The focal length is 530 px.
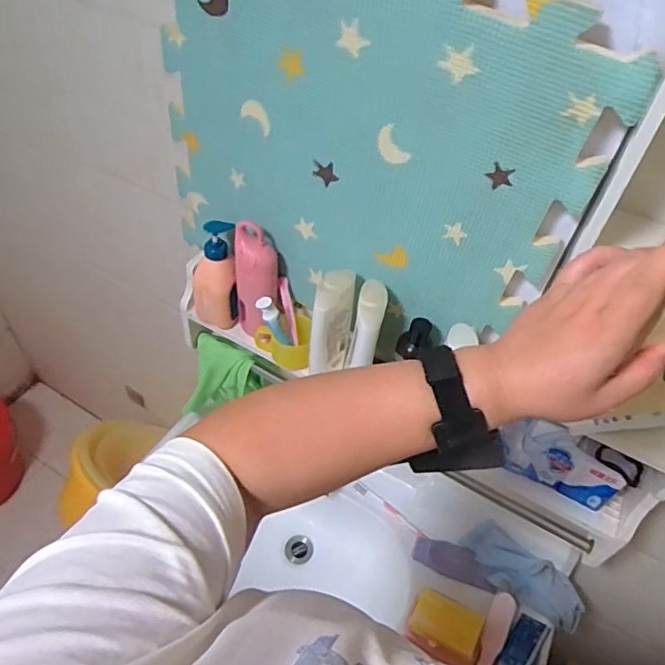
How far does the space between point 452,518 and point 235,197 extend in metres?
0.75

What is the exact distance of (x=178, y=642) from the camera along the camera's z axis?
0.24 m

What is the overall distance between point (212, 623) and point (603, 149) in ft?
1.66

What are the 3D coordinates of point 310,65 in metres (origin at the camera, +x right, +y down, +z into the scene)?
(-0.025, -0.302, 0.586)

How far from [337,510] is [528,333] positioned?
2.850 ft

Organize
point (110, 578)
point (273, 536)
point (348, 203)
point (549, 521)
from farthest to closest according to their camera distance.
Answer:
point (273, 536)
point (549, 521)
point (348, 203)
point (110, 578)

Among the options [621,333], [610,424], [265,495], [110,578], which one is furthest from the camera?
[610,424]

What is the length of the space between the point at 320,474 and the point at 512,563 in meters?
0.83

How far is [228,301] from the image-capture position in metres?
0.91

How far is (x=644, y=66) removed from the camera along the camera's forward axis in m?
0.43

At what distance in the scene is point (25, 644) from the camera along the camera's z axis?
0.694 feet

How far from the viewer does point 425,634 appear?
91.6 centimetres

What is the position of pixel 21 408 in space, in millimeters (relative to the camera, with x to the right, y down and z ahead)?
(-1158, 280, 2006)

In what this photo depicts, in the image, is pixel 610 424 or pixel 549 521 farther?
pixel 549 521

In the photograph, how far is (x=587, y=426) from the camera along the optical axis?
621 mm

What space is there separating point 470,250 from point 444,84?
7.82 inches

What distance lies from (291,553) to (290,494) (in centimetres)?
88.4

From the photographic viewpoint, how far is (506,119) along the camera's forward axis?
19.99 inches

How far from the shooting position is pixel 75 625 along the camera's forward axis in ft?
0.73

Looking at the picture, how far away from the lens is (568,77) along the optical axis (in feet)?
1.50

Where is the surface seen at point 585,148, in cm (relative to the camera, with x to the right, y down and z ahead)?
(24.6, -17.9, 50.2)

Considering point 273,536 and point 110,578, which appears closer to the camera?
point 110,578

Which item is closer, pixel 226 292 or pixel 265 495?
pixel 265 495
